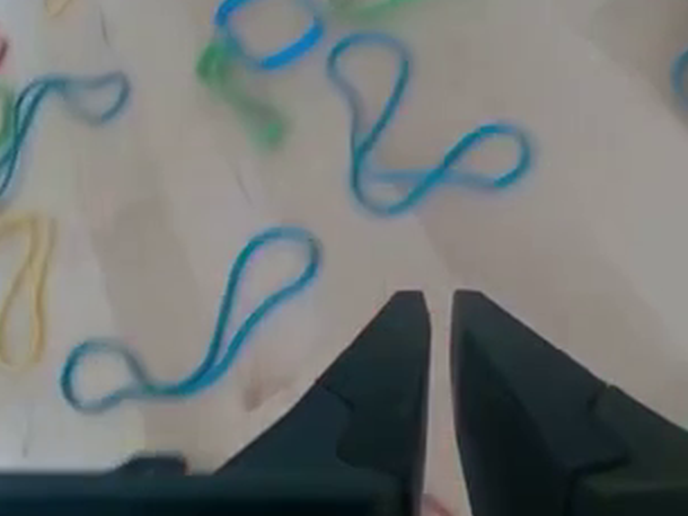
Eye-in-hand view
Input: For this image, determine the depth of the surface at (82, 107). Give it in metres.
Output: 0.405 metres
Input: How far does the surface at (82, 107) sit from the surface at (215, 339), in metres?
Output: 0.179 metres
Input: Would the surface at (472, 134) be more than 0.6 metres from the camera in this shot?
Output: no
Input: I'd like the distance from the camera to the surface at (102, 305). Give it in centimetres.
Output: 34.4 centimetres
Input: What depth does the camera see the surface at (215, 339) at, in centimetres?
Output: 30.4 centimetres
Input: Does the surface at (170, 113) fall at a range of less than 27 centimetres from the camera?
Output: no
